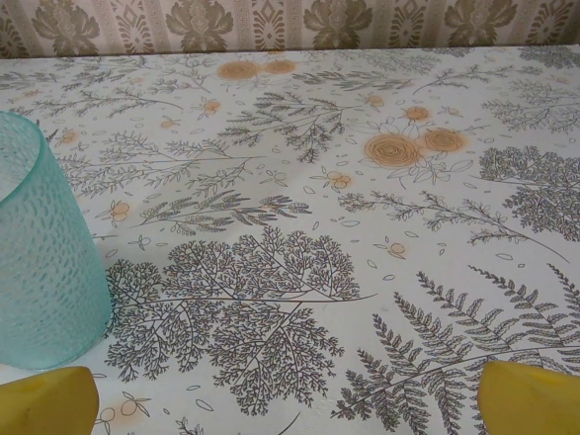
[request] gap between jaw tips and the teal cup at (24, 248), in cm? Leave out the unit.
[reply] 9.6
